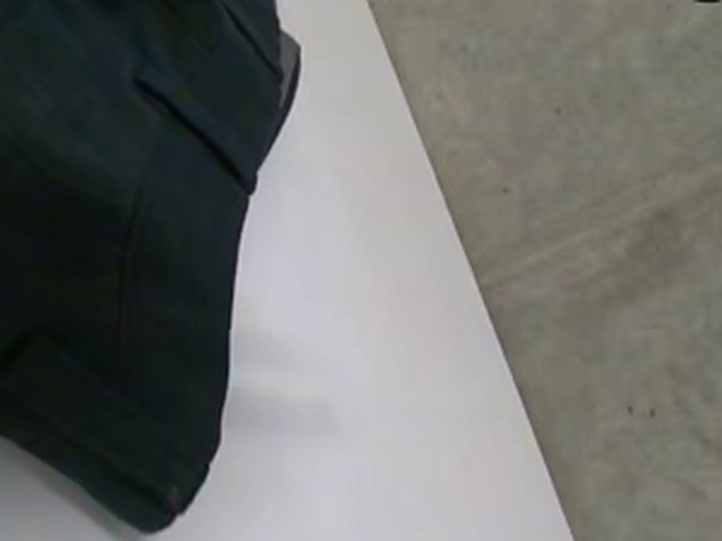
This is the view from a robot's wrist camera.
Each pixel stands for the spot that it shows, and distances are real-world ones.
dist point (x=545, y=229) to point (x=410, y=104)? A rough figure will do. 5 inches
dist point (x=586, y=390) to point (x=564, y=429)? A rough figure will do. 1 inch
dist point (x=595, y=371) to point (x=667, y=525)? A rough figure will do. 4 inches
